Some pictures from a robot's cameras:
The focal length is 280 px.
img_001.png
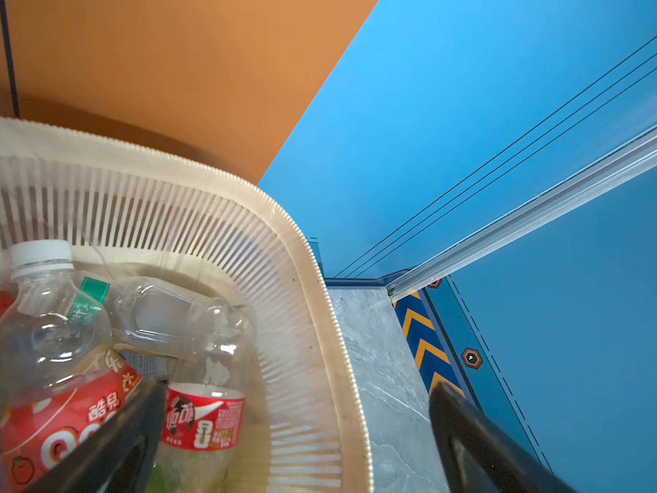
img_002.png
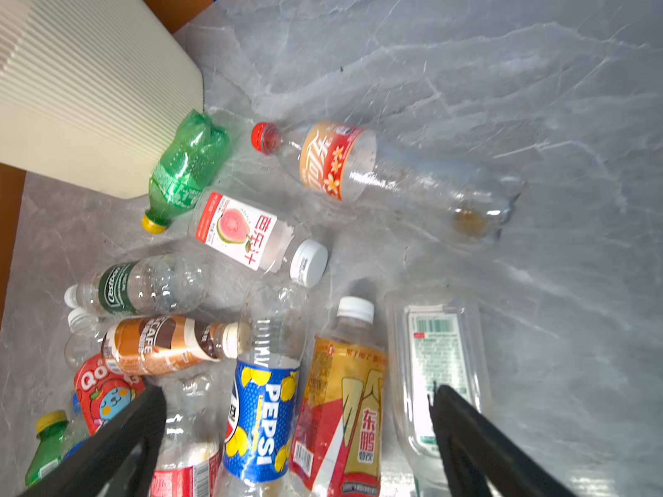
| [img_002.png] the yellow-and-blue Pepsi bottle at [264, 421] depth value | 0.217 m. |
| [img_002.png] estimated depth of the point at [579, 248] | 0.223 m. |
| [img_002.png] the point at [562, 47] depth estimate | 0.251 m. |
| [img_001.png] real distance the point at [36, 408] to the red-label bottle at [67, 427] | 0.019 m. |
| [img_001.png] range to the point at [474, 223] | 0.652 m. |
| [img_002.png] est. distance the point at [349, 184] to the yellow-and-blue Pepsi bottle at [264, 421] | 0.191 m. |
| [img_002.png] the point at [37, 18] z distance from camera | 0.197 m. |
